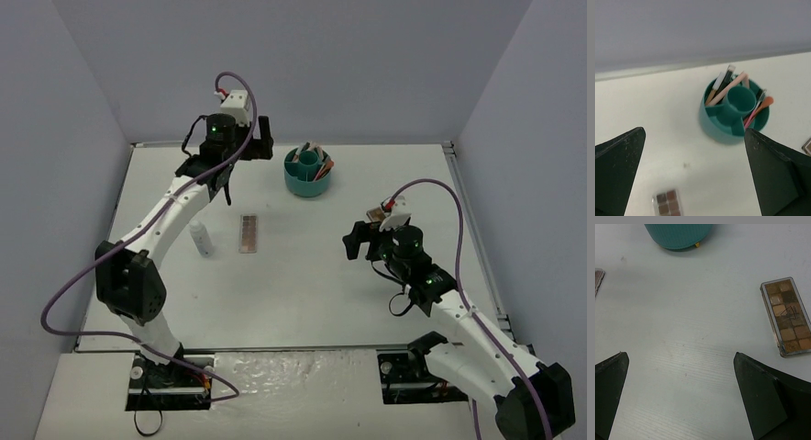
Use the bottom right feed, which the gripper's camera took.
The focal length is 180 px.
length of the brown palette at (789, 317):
12.8 cm
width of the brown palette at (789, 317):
5.6 cm
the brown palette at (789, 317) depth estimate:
27.9 cm
